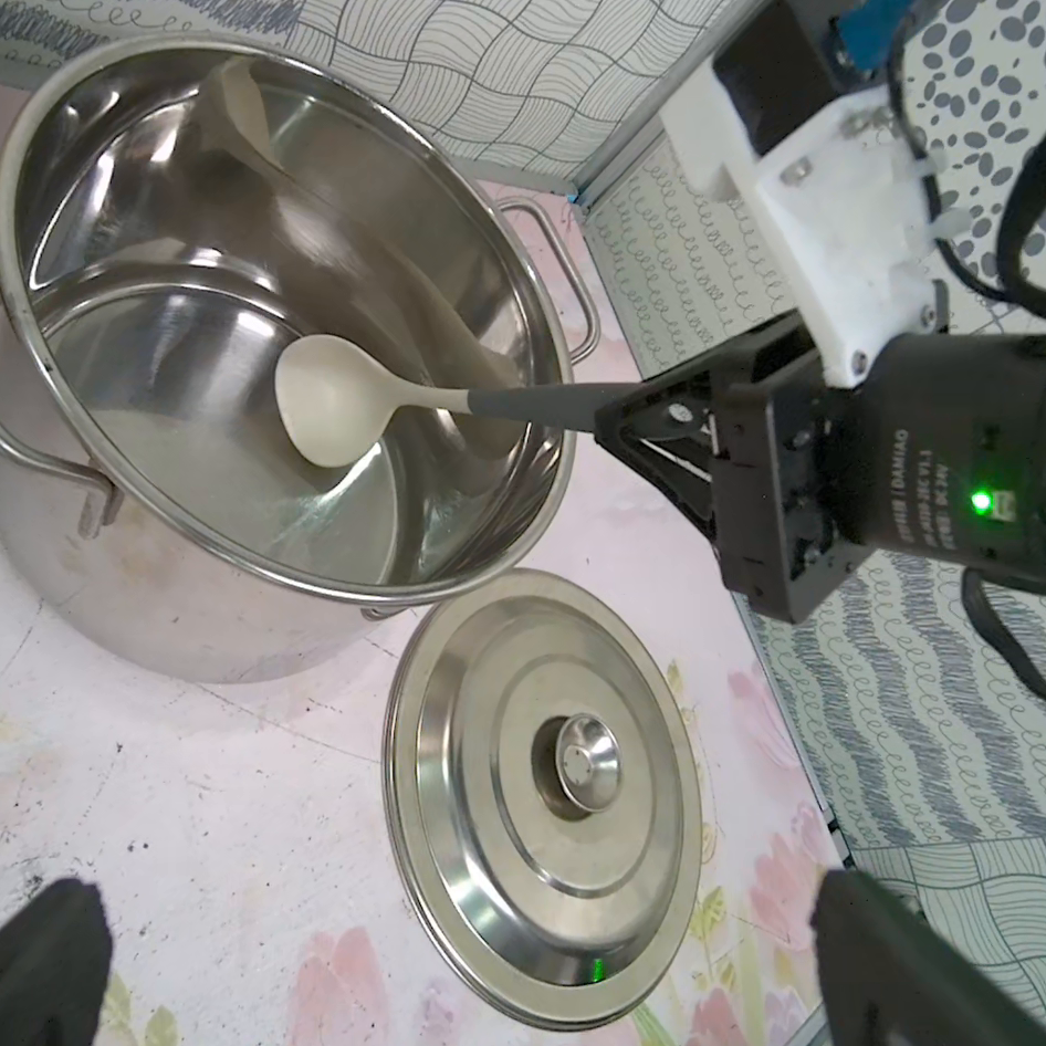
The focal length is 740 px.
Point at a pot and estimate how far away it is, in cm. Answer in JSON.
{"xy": [219, 206], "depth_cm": 43.2}
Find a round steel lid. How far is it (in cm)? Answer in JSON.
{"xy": [543, 801], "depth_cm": 46.8}
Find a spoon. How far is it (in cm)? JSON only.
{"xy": [336, 395], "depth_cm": 46.9}
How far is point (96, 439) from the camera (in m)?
0.236
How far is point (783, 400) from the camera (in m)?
0.187
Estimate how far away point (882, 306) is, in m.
0.199
